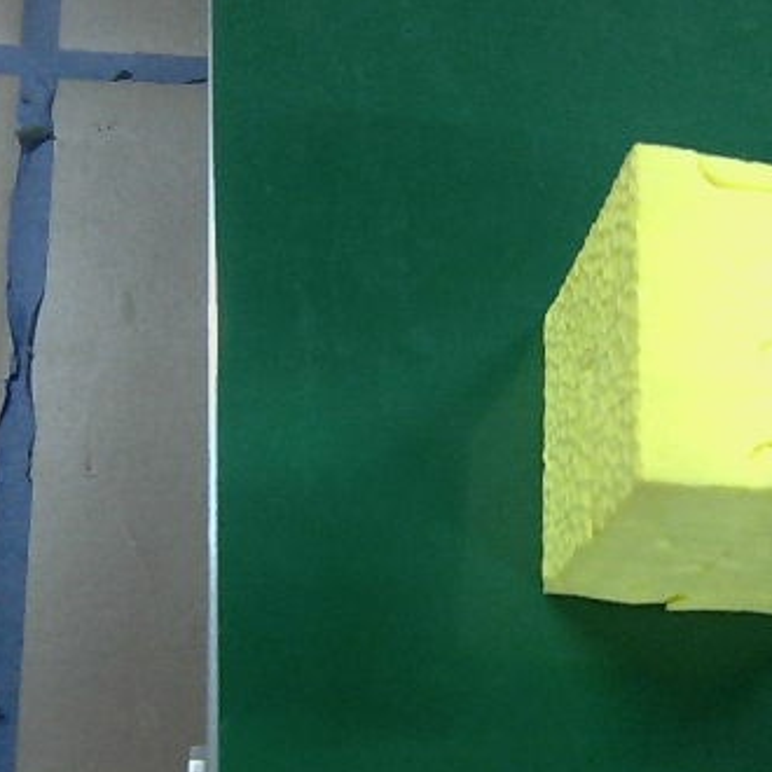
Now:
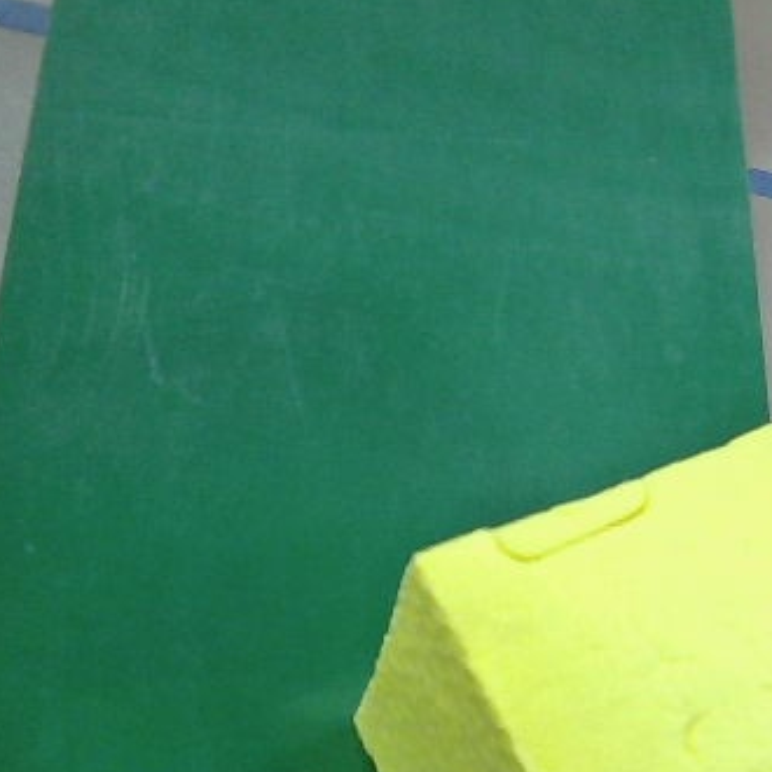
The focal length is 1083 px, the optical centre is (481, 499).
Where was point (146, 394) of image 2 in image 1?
[349, 400]
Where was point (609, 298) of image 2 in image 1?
hidden
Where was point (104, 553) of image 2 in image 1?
[337, 542]
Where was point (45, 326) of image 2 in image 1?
[256, 351]
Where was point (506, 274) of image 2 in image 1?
hidden
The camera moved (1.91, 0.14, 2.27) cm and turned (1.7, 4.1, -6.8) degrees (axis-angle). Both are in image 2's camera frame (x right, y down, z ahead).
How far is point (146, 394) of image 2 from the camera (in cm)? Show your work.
Match in image 1: (349, 400)
Lens distortion: small
Corrected for the turn = (349, 400) rotated by (-1.7, -4.1, 6.8) degrees = (281, 412)
Disparity in x = 281 − 146 = 135 px
Pixels from centre = 281 − 481 = -200 px
Depth = (focal length × move right − pixels from centre × move ahead) / disparity = (1083 × 1.91 − (-200) × 2.27) / 135 = (2068.53 − (-454)) / 135 = 2522.53 / 135 = 18.7 cm
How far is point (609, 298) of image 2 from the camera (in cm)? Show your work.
Match in image 1: hidden, so can't triangulate
Estimated depth ≈ 22.3 cm
